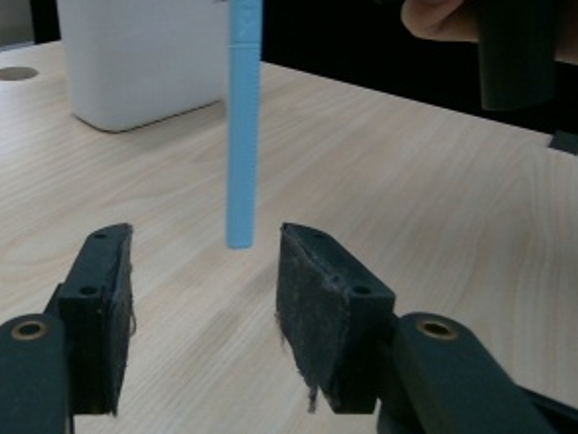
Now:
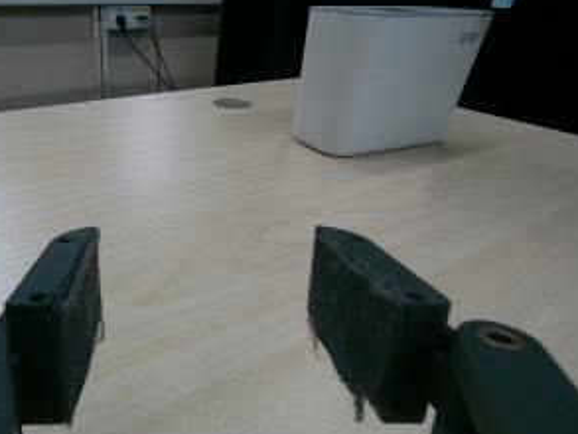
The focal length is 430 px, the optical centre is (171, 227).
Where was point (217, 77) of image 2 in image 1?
[35, 30]
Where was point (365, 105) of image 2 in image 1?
[130, 76]
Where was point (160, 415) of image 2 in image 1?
out of view
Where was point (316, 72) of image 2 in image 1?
[74, 42]
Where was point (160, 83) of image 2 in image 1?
out of view
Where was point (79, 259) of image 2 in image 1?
on the gripper
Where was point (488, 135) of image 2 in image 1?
[265, 87]
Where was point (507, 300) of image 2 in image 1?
[247, 282]
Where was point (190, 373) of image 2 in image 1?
out of view
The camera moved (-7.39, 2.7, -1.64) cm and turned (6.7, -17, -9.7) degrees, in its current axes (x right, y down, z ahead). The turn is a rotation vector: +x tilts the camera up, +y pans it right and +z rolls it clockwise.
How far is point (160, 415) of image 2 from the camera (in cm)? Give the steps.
Same point in image 1: out of view, so can't triangulate
Depth by eye ≈ 15.0 cm
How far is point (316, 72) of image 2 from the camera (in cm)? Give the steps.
Same point in image 1: (74, 42)
Lens distortion: small
With the camera's turn undone = (74, 42) rotated by (-6.7, 17, 9.7) degrees = (231, 99)
Shift in x = 231 - 316 = -85 px
Pixels from centre = 231 - 171 = 60 px
Depth = (focal length × move right - pixels from centre × move ahead) / shift = (430 × (-7.39) - 60 × (-1.64)) / (-85) = (-3177.7 - (-98.4)) / (-85) = -3079.3 / (-85) = 36.2 cm
